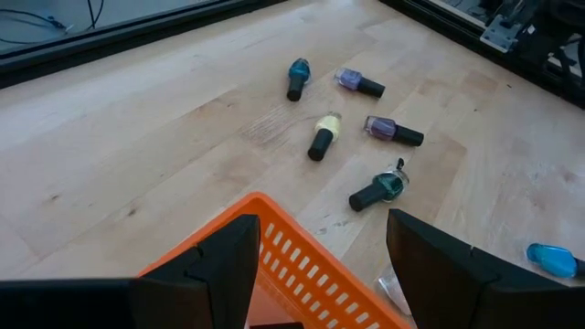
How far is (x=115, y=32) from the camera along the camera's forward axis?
305 mm

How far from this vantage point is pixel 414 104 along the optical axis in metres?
0.38

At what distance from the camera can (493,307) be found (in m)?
0.06

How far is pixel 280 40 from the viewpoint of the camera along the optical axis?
400mm

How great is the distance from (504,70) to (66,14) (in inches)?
88.76

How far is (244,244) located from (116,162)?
0.644 feet

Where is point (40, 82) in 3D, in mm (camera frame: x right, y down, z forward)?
(-228, -76, 262)

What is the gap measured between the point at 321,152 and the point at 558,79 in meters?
0.48

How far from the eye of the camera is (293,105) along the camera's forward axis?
12.66 inches

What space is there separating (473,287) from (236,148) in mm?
227

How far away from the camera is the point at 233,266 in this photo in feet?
0.24

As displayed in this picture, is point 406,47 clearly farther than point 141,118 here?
Yes

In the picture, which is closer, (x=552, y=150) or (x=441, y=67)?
(x=552, y=150)

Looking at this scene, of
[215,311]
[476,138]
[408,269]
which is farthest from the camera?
[476,138]

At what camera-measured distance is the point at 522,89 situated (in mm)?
476

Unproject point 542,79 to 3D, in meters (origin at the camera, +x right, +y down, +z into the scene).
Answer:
(0.416, -0.149, 0.492)

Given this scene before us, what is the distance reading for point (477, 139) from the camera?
1.178 feet
